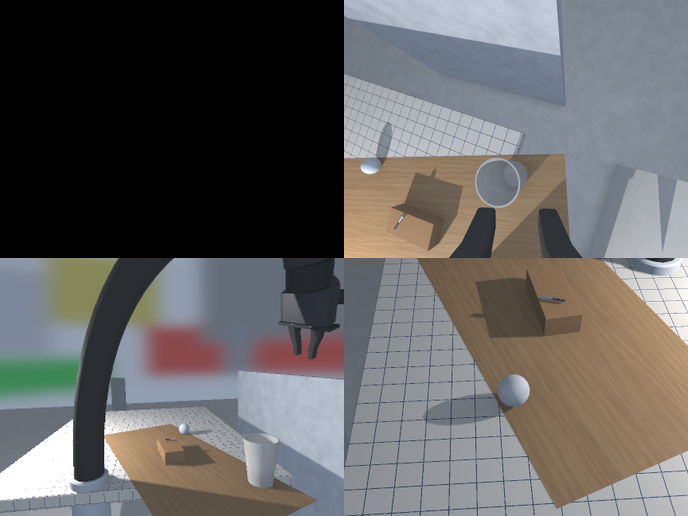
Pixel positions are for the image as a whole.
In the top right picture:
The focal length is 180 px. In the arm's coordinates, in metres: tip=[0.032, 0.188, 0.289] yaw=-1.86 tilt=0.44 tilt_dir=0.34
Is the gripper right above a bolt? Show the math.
Bolt: pixel (401, 217)
Spot straight below the gripper: (555, 168)
Offset right in the image ≈ -0.335 m
Offset up in the image ≈ -0.118 m
Image right, in the arm's axes = (cos(yaw), sin(yaw)) = (cos(-1.86), sin(-1.86)) = (-0.285, -0.958)
Image up, in the arm's axes = (-sin(yaw), cos(yaw)) = (0.958, -0.285)
Move = offset right × image right + offset up × image up = -0.335 × (-0.285, -0.958) + (-0.118) × (0.958, -0.285) = (-0.018, 0.355) m
New position = tip + move = (0.032, 0.188) + (-0.018, 0.355) = (0.014, 0.543) m
Distance to move = √((-0.018)² + 0.355²) = 0.355 m
Lined up (within 0.02 m)? 0.355 ≥ 0.02, so no
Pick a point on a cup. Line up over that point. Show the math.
Cup: pixel (500, 181)
Spot straight below the gripper: (555, 168)
Offset right in the image ≈ -0.109 m
Offset up in the image ≈ -0.029 m
Image right, in the arm's axes = (cos(yaw), sin(yaw)) = (cos(-1.86), sin(-1.86)) = (-0.285, -0.958)
Image up, in the arm's axes = (-sin(yaw), cos(yaw)) = (0.958, -0.285)
Move = offset right × image right + offset up × image up = -0.109 × (-0.285, -0.958) + (-0.029) × (0.958, -0.285) = (0.003, 0.113) m
New position = tip + move = (0.032, 0.188) + (0.003, 0.113) = (0.035, 0.301) m
Distance to move = √(0.003² + 0.113²) = 0.113 m
Already lined up (within 0.02 m)? 0.113 ≥ 0.02, so no
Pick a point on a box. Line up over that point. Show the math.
Box: pixel (415, 226)
Spot straight below the gripper: (555, 168)
Offset right in the image ≈ -0.304 m
Offset up in the image ≈ -0.136 m
Image right, in the arm's axes = (cos(yaw), sin(yaw)) = (cos(-1.86), sin(-1.86)) = (-0.285, -0.958)
Image up, in the arm's axes = (-sin(yaw), cos(yaw)) = (0.958, -0.285)
Move = offset right × image right + offset up × image up = -0.304 × (-0.285, -0.958) + (-0.136) × (0.958, -0.285) = (-0.044, 0.330) m
New position = tip + move = (0.032, 0.188) + (-0.044, 0.330) = (-0.012, 0.518) m
Distance to move = √((-0.044)² + 0.330²) = 0.333 m
Already lined up (within 0.02 m)? 0.333 ≥ 0.02, so no
